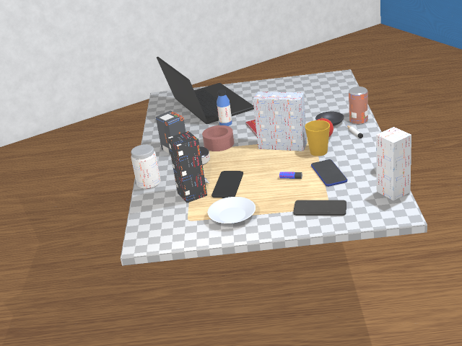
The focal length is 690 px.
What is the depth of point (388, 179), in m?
1.999
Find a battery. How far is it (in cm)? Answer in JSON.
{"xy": [290, 175], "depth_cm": 217.5}
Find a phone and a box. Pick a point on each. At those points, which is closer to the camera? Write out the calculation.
Phone: at (320, 207), depth ~ 201.0 cm
Box: at (280, 120), depth ~ 230.1 cm
Comparison: 201.0 < 230.1
Closer: phone
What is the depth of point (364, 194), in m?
2.062
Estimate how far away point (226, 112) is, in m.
2.540
